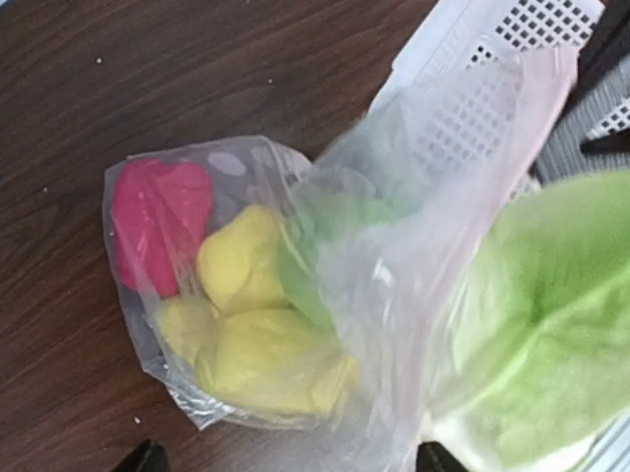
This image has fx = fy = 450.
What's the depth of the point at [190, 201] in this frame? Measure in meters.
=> about 0.280 meters
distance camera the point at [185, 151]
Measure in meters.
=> about 0.344 meters
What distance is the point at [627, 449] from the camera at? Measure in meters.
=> about 0.368 meters
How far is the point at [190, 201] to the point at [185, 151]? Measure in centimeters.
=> about 8.2 centimeters
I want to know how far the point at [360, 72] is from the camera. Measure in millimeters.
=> about 378 millimeters
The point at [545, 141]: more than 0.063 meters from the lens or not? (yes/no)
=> yes
